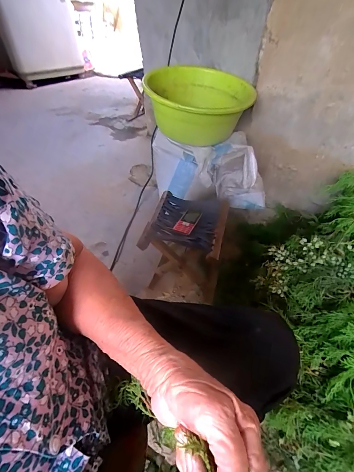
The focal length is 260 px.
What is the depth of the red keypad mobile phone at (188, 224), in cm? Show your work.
Opposite edges: (195, 211), (179, 234)
Actual span across the line of sight ≈ 8.7 cm
Apparent span = √((195 - 179)² + (234 - 211)²) = 28 px
Distance from the camera = focal length × actual span / apparent span = 260 × 8.7 / 28 = 80.8 cm
